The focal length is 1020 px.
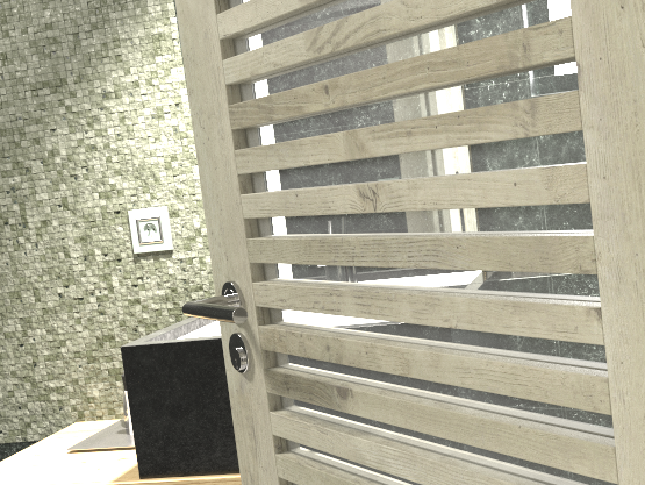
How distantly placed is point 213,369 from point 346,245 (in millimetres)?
1187

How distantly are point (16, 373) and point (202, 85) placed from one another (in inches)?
76.9

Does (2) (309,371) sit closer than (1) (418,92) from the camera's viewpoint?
No

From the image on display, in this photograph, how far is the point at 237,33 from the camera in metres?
1.46

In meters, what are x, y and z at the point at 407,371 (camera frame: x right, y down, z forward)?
(0.10, 0.15, 1.20)

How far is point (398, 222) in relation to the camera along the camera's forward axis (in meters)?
1.21

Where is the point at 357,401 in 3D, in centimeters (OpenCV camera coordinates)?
(5, 21, 131)

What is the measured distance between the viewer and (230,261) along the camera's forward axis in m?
1.59

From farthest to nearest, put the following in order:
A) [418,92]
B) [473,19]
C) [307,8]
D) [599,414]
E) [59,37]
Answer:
[59,37] > [307,8] > [418,92] > [473,19] > [599,414]

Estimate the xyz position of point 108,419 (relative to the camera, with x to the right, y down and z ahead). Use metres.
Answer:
(-0.65, 0.54, 3.19)

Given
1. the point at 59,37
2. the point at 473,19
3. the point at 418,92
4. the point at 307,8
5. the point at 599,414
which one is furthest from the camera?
the point at 59,37

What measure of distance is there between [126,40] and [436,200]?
7.00 feet

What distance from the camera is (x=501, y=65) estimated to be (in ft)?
3.20

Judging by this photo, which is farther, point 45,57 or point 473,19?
point 45,57

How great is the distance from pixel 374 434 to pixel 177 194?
1.83 m

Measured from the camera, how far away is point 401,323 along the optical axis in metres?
1.23

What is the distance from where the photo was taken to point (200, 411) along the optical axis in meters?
2.41

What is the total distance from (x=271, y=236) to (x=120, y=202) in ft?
5.52

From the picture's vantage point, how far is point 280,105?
137 centimetres

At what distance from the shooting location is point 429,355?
3.78 ft

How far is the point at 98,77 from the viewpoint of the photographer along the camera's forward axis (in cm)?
308

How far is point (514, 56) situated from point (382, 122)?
274 millimetres

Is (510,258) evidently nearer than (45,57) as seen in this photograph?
Yes
